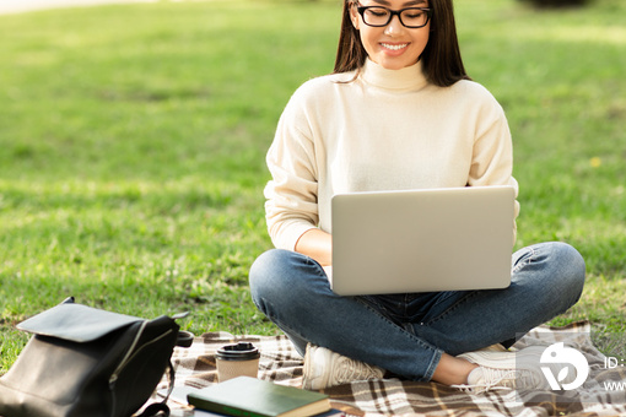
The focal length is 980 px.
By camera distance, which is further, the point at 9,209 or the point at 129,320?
the point at 9,209

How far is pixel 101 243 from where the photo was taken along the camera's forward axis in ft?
17.6

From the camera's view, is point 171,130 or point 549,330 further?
point 171,130

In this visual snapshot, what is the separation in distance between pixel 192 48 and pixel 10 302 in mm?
8323

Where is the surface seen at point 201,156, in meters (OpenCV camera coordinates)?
(-0.86, -0.40, 7.58)

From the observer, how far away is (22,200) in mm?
6365

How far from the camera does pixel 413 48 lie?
340 cm

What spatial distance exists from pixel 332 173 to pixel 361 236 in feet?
1.64

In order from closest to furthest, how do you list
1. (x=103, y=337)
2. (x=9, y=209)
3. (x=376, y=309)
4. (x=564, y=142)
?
1. (x=103, y=337)
2. (x=376, y=309)
3. (x=9, y=209)
4. (x=564, y=142)

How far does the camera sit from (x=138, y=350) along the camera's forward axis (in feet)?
9.32

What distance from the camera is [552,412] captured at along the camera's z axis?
303 centimetres

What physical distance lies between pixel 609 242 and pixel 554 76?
4.93 meters

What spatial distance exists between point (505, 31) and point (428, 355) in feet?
32.7

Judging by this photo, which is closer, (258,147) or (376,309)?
(376,309)

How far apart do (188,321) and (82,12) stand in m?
13.6

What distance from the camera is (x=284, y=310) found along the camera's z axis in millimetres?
3257

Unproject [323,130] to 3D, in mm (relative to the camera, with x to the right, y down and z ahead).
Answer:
(37, -279, 3491)

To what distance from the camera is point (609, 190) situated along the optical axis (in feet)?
20.7

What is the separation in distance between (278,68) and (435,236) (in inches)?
322

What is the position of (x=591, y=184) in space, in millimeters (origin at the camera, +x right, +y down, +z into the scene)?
(1846, -159, 6474)

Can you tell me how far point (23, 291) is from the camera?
14.8 feet

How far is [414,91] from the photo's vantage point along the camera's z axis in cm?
352

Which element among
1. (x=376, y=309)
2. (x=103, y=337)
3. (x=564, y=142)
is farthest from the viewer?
(x=564, y=142)
